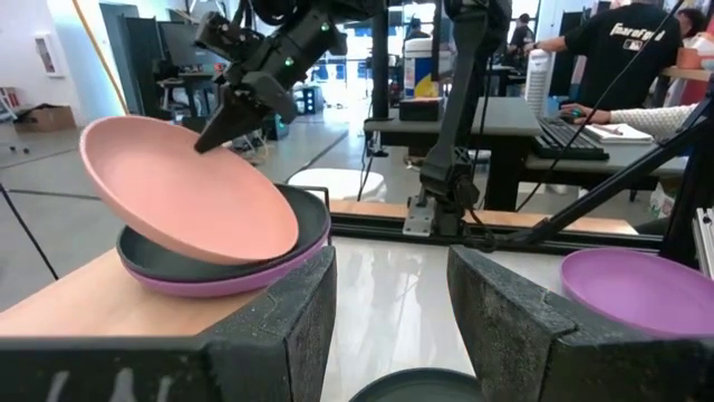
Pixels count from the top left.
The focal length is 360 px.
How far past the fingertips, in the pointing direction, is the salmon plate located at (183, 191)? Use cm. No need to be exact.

I'd say 23 centimeters.

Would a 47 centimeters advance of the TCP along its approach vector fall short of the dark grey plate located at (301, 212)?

no

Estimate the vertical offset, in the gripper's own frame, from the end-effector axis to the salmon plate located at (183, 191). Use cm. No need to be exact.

The up/down offset of the salmon plate located at (183, 191) from the tool axis, in the gripper's own frame, is 5 centimeters down.

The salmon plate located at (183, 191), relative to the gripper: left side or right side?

Left, as far as I can tell.

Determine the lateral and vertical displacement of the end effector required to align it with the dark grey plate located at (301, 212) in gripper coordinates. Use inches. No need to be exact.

The alignment correction needed for the dark grey plate located at (301, 212) in the end effector's frame is 3 inches to the left and 3 inches down.

